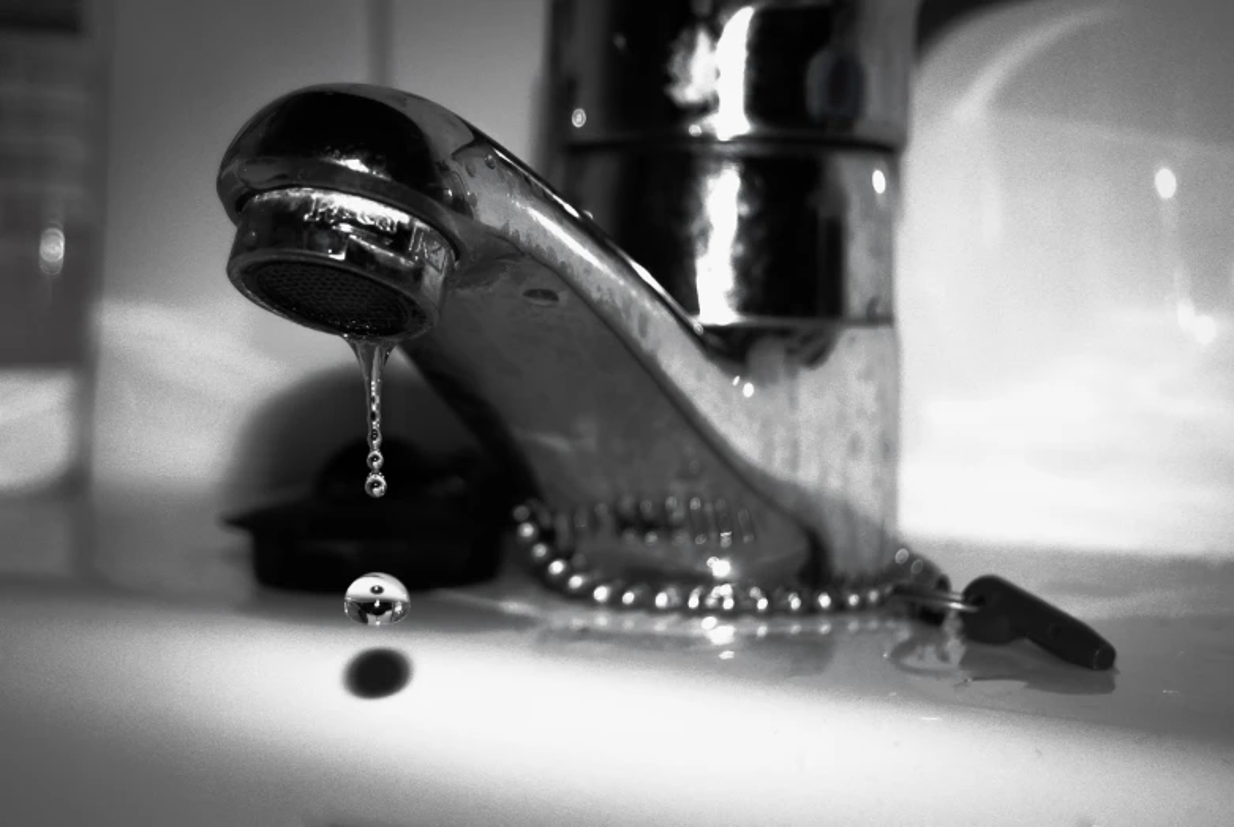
depth to the point at (613, 201) ... 273 millimetres.
distance from the water on faucet at (373, 407) to the sink plug chain at (702, 593) ... 62 millimetres.
point-to-point distance the faucet spout at (569, 347)–the point at (613, 201) ... 34 millimetres.
